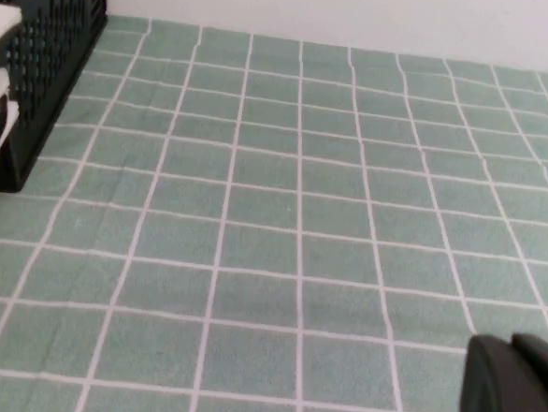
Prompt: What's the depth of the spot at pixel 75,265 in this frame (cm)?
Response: around 29.3 centimetres

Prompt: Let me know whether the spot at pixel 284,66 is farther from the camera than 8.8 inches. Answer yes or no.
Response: yes

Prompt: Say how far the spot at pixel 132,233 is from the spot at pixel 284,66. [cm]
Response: around 24.9 centimetres

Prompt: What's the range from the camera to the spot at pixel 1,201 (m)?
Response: around 0.319 metres

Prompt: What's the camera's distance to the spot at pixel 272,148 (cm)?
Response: around 40.6 centimetres

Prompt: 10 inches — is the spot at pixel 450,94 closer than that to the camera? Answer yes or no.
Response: no

